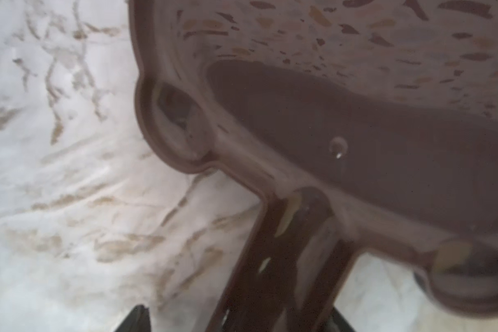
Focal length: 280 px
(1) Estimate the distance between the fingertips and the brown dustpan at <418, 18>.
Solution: 111 millimeters
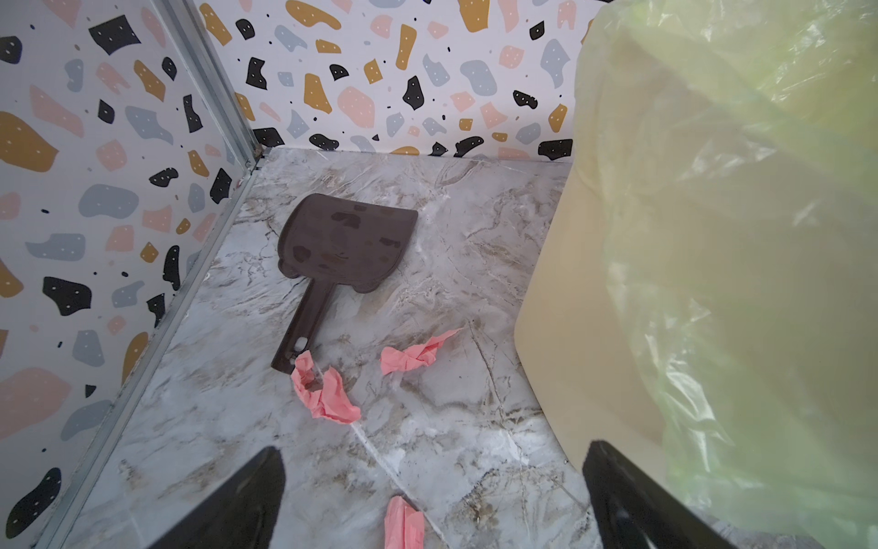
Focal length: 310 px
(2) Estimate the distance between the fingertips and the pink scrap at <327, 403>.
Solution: 221 millimeters
